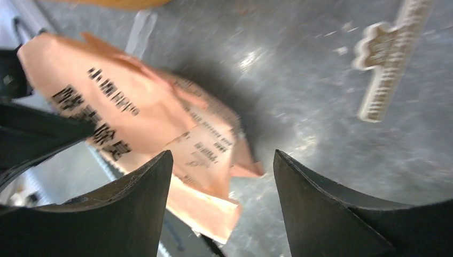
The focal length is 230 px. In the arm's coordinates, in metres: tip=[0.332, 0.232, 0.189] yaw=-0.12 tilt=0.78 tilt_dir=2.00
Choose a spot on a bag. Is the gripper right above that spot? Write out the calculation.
Bag: pixel (153, 112)
Spot straight below the gripper: (286, 112)
Gap right in the image ~ -0.120 m
Gap up in the image ~ 0.010 m
Image right, in the arm's axes = (cos(yaw), sin(yaw)) = (cos(-0.12), sin(-0.12)) = (0.993, -0.120)
Image up, in the arm's axes = (-sin(yaw), cos(yaw)) = (0.120, 0.993)
Move = gap right * image right + gap up * image up = -0.120 * (0.993, -0.120) + 0.010 * (0.120, 0.993) = (-0.118, 0.024) m
Target = tip + move = (0.332, 0.232) + (-0.118, 0.024) = (0.214, 0.256) m
Distance to move = sqrt((-0.118)**2 + 0.024**2) = 0.120 m
Lined up (within 0.02 m)? 0.120 >= 0.02, so no
